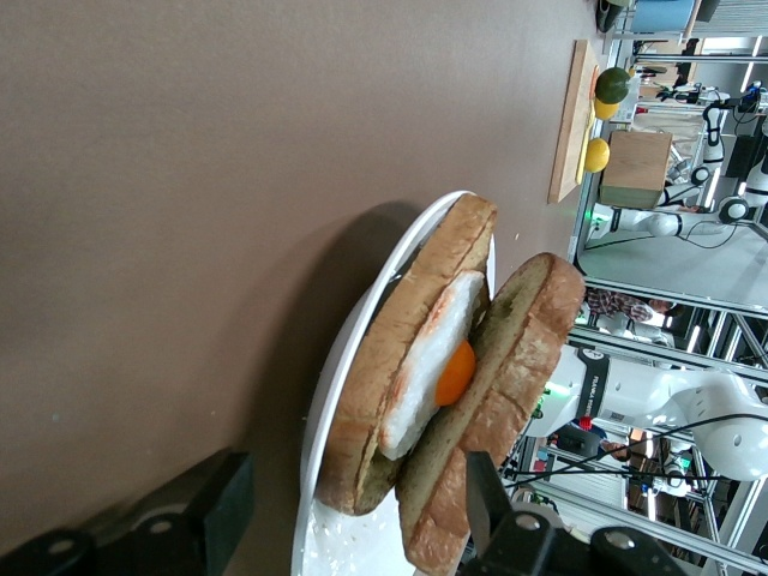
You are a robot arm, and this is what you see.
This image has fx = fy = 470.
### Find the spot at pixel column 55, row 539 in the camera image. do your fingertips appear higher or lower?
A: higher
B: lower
A

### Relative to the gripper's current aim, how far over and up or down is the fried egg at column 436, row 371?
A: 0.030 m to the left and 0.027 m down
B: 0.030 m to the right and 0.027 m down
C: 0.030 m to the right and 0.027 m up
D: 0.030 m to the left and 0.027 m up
C

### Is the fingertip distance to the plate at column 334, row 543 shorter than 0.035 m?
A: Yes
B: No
B

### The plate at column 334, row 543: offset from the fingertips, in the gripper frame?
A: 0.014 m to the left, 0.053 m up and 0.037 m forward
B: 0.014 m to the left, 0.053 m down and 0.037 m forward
B

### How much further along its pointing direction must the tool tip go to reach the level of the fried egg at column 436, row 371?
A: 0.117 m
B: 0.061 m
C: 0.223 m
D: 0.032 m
D

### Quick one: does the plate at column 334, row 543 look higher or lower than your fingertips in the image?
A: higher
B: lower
B

